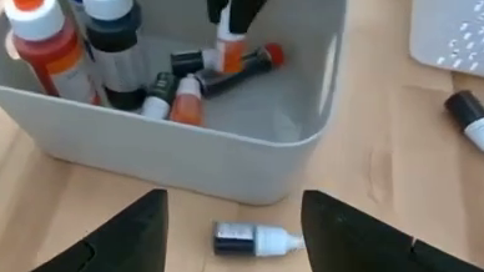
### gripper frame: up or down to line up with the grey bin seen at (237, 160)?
Down.

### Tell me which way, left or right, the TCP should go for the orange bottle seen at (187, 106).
Left.

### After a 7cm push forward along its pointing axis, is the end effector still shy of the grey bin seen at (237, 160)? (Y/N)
Y.

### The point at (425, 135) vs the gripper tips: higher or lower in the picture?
Higher.

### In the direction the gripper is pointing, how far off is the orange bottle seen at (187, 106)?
163mm.

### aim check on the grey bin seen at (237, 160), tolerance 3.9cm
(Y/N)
Y.

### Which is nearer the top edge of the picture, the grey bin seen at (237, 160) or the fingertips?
The grey bin seen at (237, 160).

